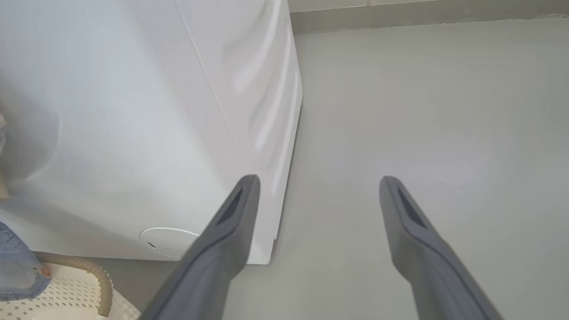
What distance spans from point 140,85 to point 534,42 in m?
0.97

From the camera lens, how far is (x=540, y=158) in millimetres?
512

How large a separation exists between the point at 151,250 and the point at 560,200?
64.3 centimetres

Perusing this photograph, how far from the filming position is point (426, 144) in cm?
58.8

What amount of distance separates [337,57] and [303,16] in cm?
21.3

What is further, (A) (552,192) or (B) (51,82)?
(A) (552,192)

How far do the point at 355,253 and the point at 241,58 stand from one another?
32.3 cm

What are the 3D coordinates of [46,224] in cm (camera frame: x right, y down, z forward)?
(-32.3, 8.8, 43.4)

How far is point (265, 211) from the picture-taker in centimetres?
42.6

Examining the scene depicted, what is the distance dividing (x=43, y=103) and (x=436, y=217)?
51.8 cm

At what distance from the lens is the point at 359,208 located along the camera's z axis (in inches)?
20.32

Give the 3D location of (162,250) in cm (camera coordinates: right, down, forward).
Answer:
(-17.5, 13.1, 45.2)

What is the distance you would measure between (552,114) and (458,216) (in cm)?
34.6

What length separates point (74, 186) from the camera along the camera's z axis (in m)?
0.35

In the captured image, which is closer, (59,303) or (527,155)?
(59,303)

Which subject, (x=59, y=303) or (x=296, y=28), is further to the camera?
(x=296, y=28)

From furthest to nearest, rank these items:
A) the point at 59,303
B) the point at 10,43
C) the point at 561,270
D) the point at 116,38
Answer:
the point at 59,303, the point at 561,270, the point at 10,43, the point at 116,38

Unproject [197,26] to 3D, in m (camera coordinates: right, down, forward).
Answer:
(-0.071, -0.109, 0.255)

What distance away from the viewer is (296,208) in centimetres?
54.1

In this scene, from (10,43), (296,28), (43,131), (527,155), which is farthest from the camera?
(296,28)

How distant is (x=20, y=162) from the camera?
1.123 ft

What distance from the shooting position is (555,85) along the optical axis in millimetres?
628

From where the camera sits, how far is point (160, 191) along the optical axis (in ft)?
1.09
